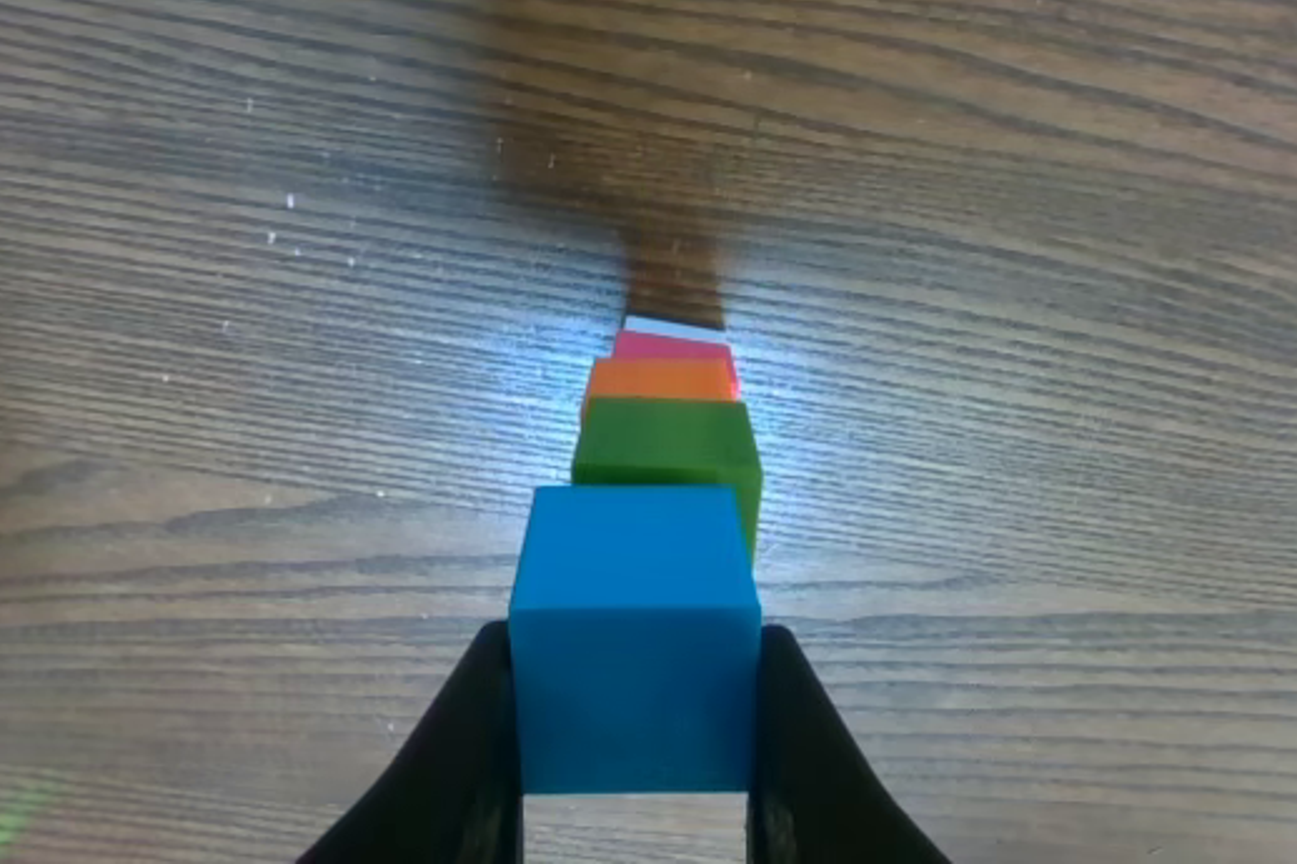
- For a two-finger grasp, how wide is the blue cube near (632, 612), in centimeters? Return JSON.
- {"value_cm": 2.5}
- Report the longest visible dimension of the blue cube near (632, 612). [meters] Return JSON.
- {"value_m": 0.035}
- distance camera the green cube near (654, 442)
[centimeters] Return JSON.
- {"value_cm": 11.9}
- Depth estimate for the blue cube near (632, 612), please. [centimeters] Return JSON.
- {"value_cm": 8.3}
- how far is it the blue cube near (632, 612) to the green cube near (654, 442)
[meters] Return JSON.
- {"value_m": 0.040}
